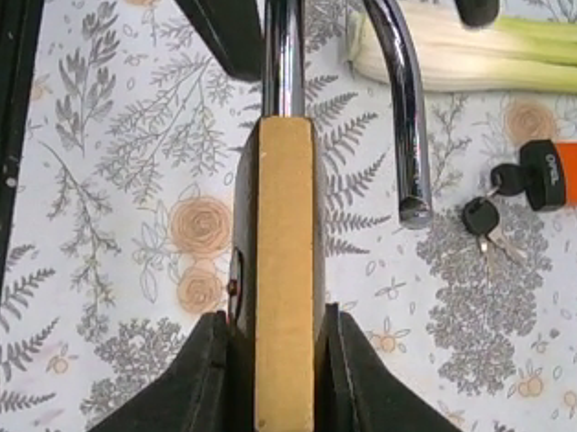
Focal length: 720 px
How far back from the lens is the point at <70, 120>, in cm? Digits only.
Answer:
45.7
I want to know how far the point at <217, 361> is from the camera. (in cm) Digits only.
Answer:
11.3
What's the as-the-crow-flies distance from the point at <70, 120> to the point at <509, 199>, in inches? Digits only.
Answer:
11.4
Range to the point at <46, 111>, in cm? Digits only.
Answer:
45.6
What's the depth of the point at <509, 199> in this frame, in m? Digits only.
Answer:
0.480
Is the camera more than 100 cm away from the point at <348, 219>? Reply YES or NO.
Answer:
NO
